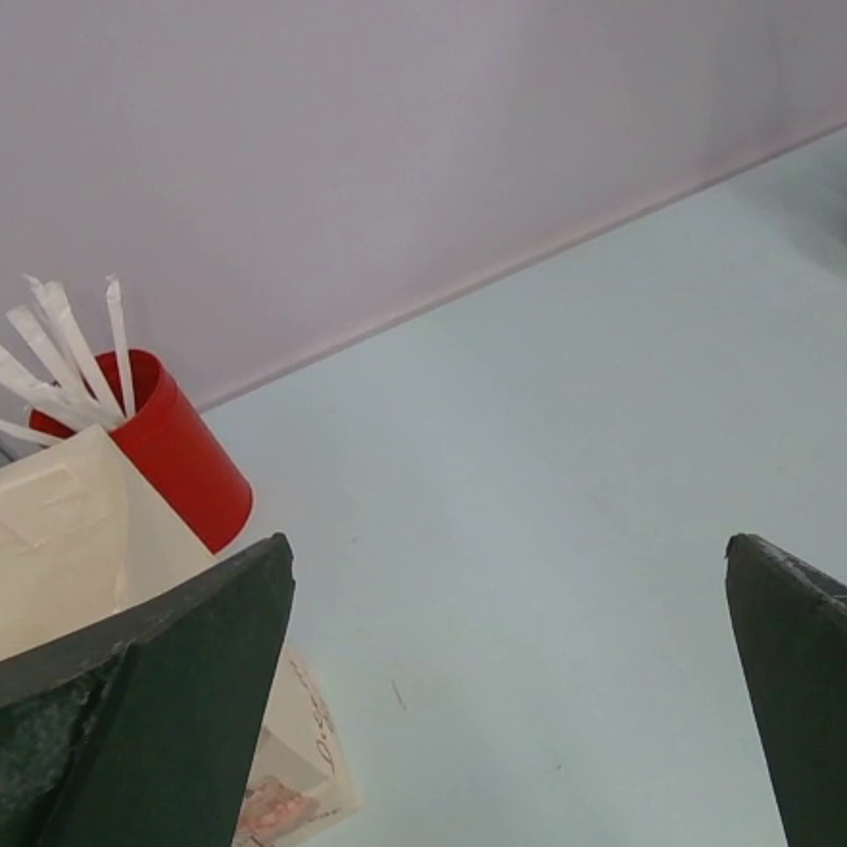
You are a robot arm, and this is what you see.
How far do the fingertips need to slide left or right to match up with the bag @ column 70, row 542 (millimeters)?
Answer:
Left: 220 mm
How far should the end effector advance along its axis to be level with the bag @ column 70, row 542 (millimeters)?
Answer:
127 mm
